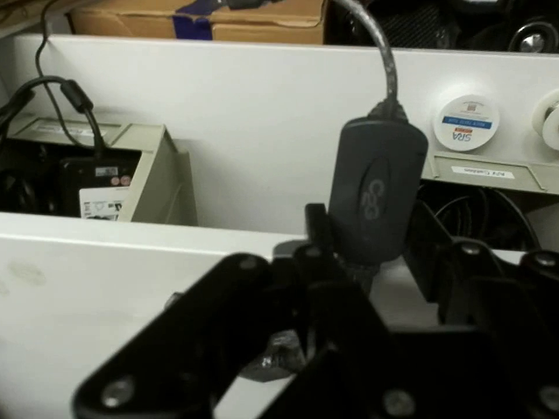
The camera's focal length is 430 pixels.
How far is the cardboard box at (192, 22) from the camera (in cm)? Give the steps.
Actual size ~ 32.6 cm
Edges: (73, 22), (324, 22)
Size in the image = 324 - 73 = 251 px
Distance = focal length * actual size / size in the image = 430 * 32.6 / 251 = 55.8 cm
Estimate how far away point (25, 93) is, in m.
0.433
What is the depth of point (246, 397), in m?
0.259
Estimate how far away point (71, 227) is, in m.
0.205
